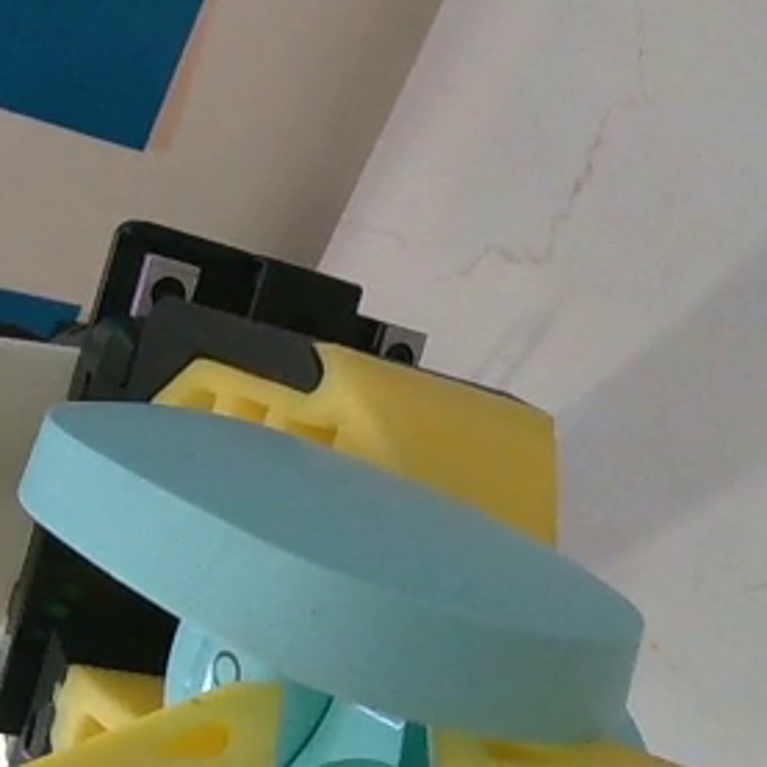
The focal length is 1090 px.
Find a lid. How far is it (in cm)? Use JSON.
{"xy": [328, 574], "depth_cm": 8.1}
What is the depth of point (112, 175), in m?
0.740
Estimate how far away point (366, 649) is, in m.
0.079
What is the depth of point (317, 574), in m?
0.081
